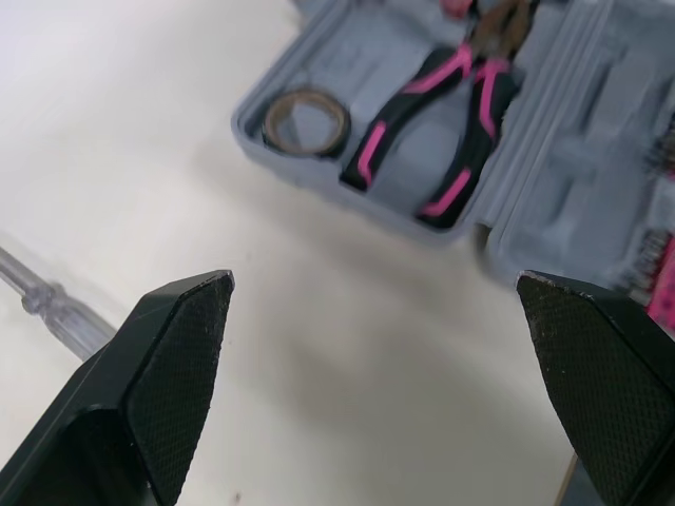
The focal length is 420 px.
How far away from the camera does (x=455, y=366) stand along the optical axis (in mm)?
172

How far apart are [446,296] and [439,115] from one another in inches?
3.78

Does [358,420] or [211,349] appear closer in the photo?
[211,349]

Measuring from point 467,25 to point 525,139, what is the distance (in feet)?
0.278

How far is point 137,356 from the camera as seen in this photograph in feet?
0.200

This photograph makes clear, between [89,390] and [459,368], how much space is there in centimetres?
14.6

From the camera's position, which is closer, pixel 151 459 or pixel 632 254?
pixel 151 459

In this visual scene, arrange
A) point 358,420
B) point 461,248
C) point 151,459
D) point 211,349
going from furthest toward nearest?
point 461,248 → point 358,420 → point 211,349 → point 151,459

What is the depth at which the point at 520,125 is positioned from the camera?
203 millimetres

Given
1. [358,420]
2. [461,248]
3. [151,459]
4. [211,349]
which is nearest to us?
[151,459]

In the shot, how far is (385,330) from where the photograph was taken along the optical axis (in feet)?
0.581

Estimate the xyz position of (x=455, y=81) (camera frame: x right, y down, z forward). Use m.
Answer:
(0.060, -0.089, 0.214)

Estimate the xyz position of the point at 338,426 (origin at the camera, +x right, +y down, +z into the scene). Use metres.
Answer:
(-0.001, 0.069, 0.163)

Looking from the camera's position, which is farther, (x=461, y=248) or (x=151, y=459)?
(x=461, y=248)

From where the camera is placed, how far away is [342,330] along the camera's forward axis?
0.579 ft

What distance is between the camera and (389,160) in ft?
0.663

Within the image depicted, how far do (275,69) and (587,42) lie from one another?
0.167 meters

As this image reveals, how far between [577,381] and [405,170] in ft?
0.457

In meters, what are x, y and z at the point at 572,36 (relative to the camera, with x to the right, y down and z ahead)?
(0.127, -0.118, 0.223)

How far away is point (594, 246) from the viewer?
0.621ft

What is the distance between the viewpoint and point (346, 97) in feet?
0.701

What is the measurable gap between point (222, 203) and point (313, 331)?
7.5 centimetres

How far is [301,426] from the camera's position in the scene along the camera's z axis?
162 mm
